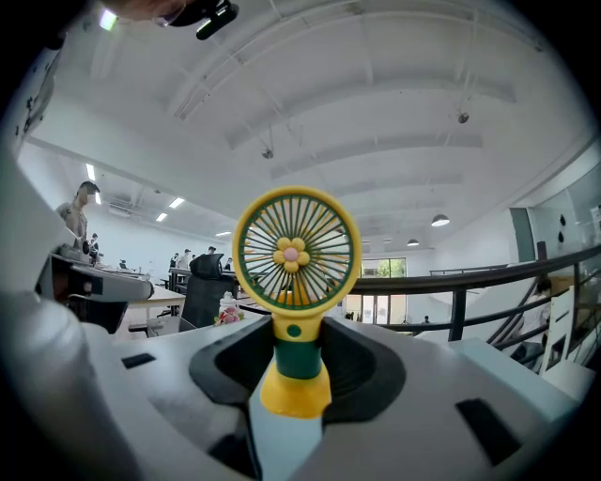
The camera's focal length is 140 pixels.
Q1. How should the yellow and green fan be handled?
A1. Hold it by the handle, not the grille

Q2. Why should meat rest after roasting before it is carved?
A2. So it keeps its juices

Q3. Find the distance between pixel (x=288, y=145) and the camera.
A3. around 2.62 m

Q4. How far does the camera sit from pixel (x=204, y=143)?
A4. around 1.93 m

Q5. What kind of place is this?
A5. A bright indoor office or workshop

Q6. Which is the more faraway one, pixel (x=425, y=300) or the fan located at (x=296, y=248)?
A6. pixel (x=425, y=300)

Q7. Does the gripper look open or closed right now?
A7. The gripper looks closed around the handheld item.

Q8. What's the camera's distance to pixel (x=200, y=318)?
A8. around 0.75 m

